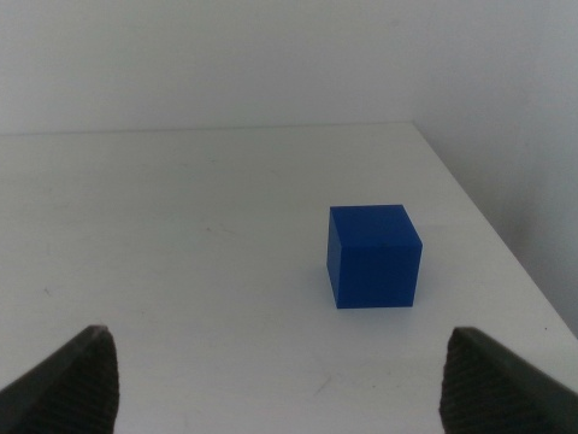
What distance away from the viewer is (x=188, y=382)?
31.3 cm

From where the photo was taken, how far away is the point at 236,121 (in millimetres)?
634

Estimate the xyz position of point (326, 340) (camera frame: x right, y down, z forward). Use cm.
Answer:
(2.4, 7.8, 34.5)

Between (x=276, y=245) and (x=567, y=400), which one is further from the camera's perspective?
(x=276, y=245)

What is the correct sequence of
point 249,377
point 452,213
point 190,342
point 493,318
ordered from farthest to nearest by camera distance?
point 452,213, point 493,318, point 190,342, point 249,377

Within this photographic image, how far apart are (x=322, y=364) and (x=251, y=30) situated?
0.391 m

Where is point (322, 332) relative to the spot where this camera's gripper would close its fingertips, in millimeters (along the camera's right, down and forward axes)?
(22, 42, 232)

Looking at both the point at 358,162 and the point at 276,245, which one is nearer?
the point at 276,245

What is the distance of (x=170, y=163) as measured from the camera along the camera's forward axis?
21.85 inches

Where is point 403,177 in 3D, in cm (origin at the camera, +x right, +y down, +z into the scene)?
(11.1, -3.8, 53.6)

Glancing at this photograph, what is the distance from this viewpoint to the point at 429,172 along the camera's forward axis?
0.548 m

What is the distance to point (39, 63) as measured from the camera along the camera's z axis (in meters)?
0.580

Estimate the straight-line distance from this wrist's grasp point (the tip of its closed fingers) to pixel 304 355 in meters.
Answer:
0.221

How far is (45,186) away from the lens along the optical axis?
1.663 feet

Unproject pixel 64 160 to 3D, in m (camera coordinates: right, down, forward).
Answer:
(-0.232, -0.058, 0.552)

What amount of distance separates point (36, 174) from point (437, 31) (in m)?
0.447

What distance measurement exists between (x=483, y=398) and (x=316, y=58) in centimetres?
54.5

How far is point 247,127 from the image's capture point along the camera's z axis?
0.638m

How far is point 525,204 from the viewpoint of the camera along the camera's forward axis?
66.1 cm

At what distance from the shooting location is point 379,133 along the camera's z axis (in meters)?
0.631

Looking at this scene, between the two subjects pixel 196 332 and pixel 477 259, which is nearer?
pixel 196 332

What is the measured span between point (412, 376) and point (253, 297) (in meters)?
0.117

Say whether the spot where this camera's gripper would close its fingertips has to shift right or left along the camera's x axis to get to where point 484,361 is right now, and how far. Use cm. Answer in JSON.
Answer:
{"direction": "right", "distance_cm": 3.6}

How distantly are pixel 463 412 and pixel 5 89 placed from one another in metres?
0.622

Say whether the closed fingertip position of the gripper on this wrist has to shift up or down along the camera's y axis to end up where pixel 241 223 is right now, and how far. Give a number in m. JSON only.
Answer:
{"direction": "up", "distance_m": 0.026}

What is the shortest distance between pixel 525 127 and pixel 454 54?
12.5 centimetres

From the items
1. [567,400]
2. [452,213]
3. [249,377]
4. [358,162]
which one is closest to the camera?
[567,400]
